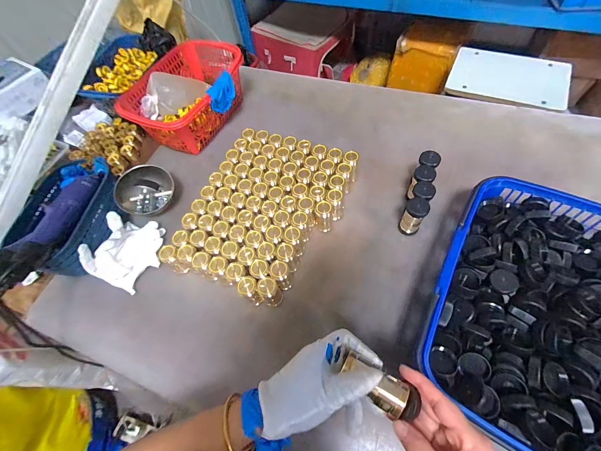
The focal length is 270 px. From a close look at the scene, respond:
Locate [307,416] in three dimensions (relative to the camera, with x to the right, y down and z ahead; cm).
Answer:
(0.6, 17.0, 24.3)

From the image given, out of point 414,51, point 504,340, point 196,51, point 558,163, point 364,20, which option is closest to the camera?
point 504,340

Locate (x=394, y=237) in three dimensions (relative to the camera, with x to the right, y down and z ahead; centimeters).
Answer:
(17.3, 2.2, 50.5)

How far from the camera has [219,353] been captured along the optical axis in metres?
0.466

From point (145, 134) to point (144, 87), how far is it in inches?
4.43

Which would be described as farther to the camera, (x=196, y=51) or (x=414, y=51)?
(x=414, y=51)

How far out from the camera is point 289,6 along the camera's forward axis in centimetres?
141.9

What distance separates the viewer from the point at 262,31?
1392 mm

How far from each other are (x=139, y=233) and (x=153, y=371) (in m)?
0.246

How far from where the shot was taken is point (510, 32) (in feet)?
3.880

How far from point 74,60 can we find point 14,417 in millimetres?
826

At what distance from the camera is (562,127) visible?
1.887ft

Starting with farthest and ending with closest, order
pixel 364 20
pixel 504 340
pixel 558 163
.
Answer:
pixel 364 20
pixel 558 163
pixel 504 340

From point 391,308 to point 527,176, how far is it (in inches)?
15.48

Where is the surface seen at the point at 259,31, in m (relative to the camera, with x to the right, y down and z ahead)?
(-0.208, -0.985, 1.389)

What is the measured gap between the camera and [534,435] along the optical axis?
293 mm

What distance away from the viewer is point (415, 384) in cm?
25.8

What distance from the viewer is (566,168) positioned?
535 mm

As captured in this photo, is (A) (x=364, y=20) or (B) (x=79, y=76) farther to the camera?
(A) (x=364, y=20)

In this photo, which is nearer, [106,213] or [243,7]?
[106,213]

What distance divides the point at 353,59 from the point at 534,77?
949mm

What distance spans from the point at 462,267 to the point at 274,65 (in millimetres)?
1401

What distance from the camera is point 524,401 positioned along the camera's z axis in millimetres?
311
